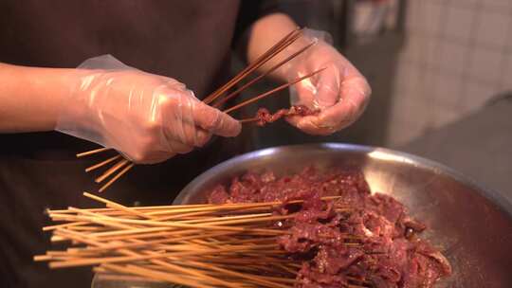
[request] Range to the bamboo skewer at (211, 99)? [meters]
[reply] 0.750 m
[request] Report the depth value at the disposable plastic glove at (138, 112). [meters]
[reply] 0.684 m
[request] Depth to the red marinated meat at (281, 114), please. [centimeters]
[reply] 75.8 cm
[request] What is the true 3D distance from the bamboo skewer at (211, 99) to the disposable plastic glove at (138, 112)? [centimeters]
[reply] 9.3 cm
